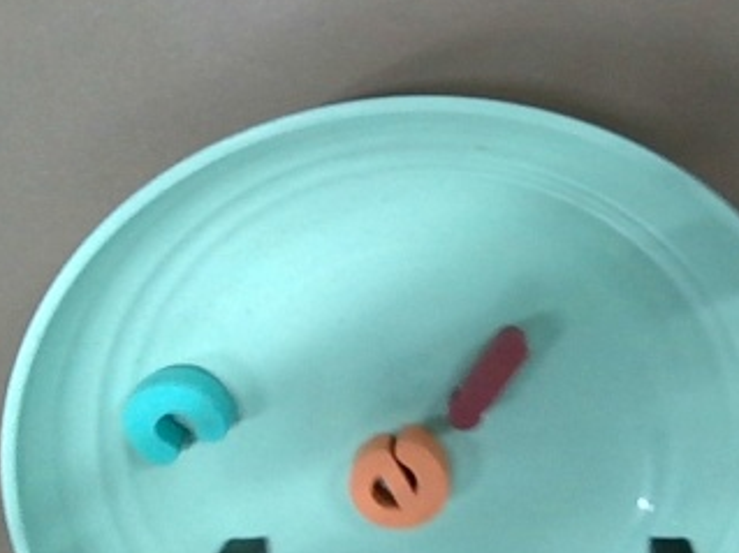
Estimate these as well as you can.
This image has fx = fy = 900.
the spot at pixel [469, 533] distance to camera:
24.0 cm
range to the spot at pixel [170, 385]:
22.4 cm
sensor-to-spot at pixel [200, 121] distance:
21.4 cm
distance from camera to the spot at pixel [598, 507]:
23.2 cm
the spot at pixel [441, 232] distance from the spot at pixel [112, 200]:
7.8 cm
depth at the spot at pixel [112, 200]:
22.3 cm
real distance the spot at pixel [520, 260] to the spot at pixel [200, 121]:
8.1 cm
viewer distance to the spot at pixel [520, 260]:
21.1 cm
